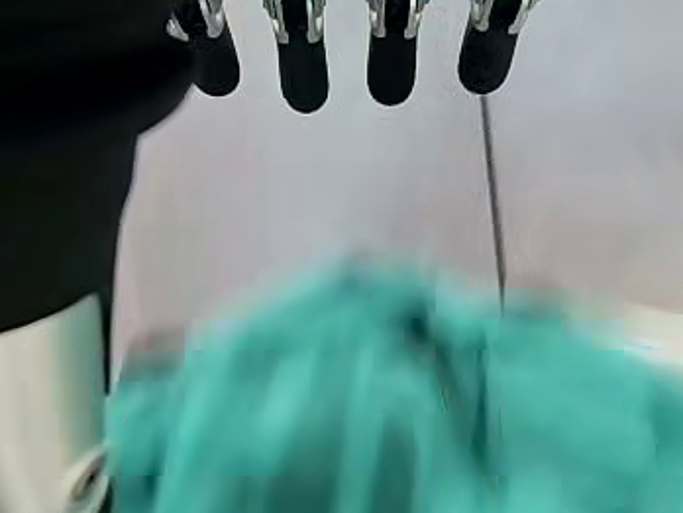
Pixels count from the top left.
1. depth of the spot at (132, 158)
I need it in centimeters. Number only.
7.4
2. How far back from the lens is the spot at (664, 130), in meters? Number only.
0.553
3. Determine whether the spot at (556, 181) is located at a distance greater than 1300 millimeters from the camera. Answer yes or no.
no
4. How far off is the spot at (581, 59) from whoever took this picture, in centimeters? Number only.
59.4
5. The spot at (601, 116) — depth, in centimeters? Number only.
58.9
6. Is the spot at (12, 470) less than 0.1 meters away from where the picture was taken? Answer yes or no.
yes
